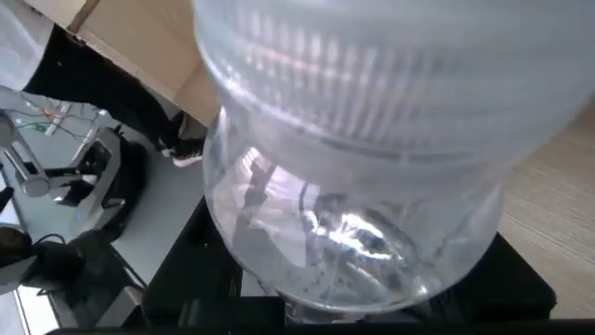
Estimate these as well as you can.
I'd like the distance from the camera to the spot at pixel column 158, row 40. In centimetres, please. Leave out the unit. 70.7
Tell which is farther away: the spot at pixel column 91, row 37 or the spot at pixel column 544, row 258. spot at pixel column 91, row 37
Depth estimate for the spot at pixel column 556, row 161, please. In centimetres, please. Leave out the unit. 38.2
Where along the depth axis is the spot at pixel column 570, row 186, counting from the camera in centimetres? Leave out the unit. 36.8
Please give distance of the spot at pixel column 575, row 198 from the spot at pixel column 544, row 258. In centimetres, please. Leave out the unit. 8.2
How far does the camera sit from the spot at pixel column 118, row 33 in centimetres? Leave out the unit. 64.5
